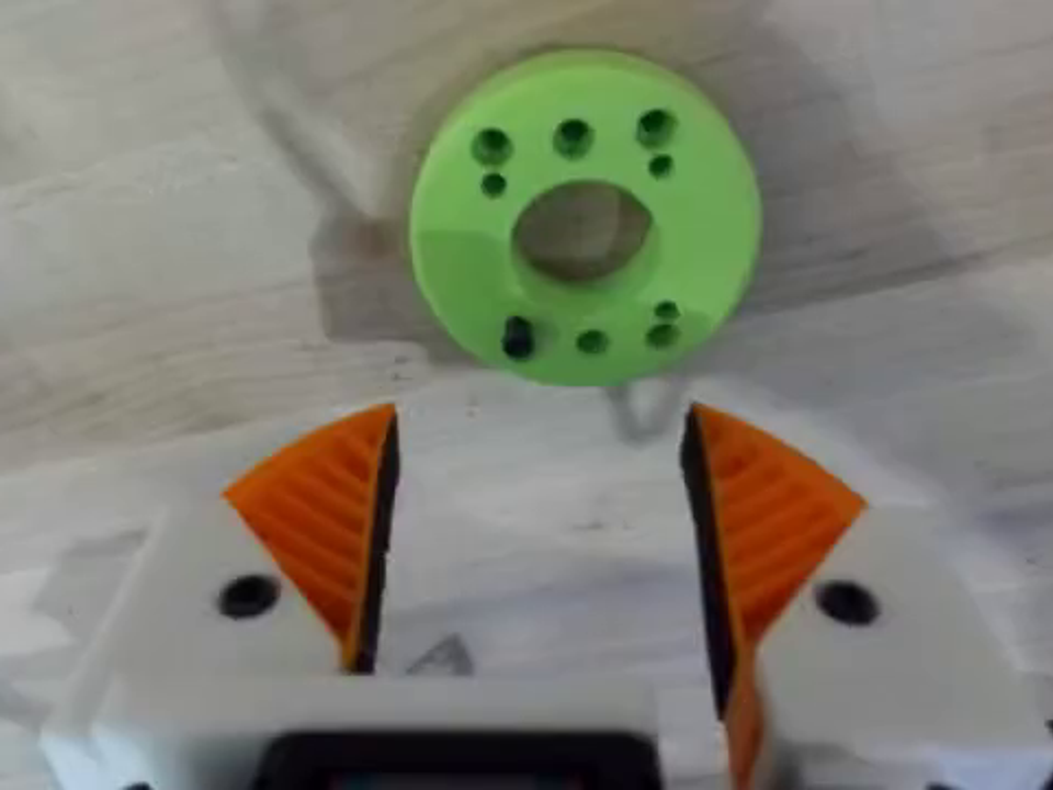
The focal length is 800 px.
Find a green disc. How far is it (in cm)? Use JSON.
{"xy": [589, 117], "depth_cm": 18.3}
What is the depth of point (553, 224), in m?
0.218
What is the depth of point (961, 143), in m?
0.205
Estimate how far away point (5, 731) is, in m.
0.382
